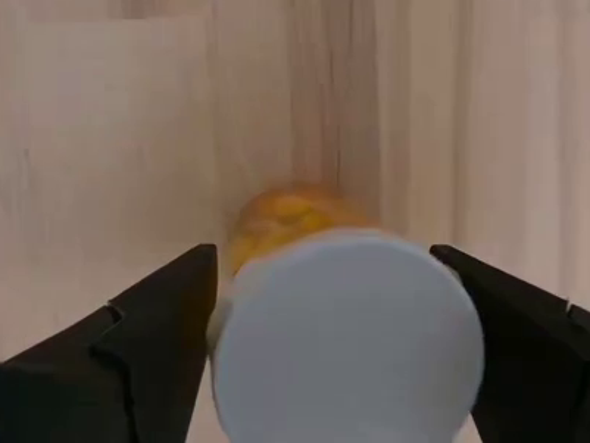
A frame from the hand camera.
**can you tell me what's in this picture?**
a gripper with black fingers is around a container with a round white lid, with something orange-yellow showing behind it, over a light wood surface.

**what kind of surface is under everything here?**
it's a light wooden surface with visible grain.

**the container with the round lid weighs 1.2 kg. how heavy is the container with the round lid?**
it weighs 1.2 kg.

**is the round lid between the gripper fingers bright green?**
no, the round lid is white.

